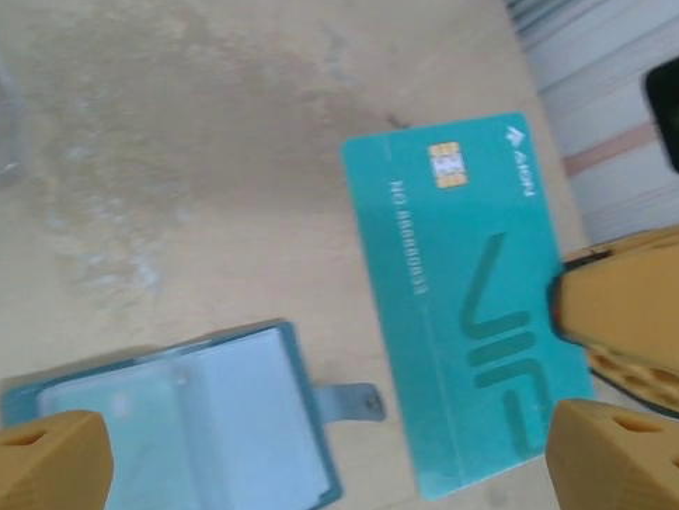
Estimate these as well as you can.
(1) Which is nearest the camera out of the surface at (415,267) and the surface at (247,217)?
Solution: surface at (415,267)
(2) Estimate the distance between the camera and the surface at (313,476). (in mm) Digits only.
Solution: 306
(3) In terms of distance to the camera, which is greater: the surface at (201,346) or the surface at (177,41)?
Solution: surface at (177,41)
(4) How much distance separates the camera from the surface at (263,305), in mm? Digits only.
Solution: 330
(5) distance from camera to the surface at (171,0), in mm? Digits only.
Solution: 352
